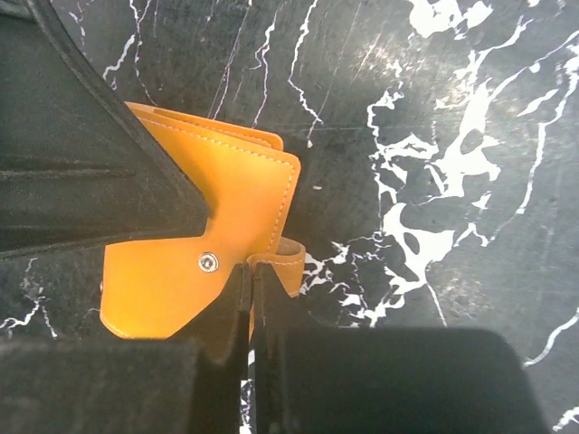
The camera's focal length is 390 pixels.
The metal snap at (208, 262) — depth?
6.2 in or so.

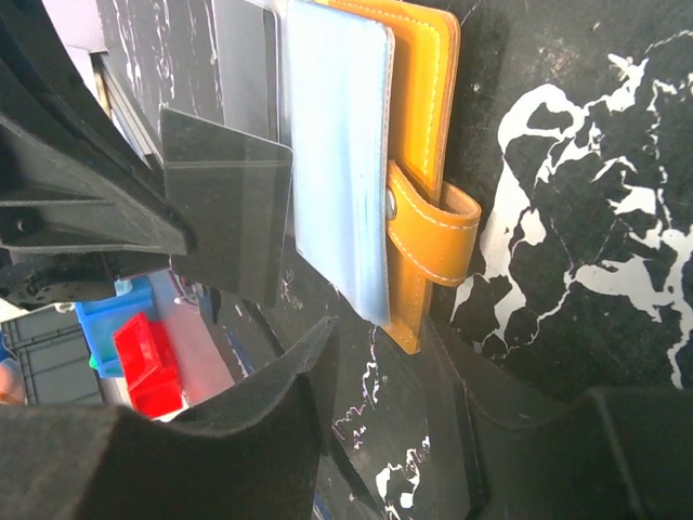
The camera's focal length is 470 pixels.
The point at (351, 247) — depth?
5.9 in or so.

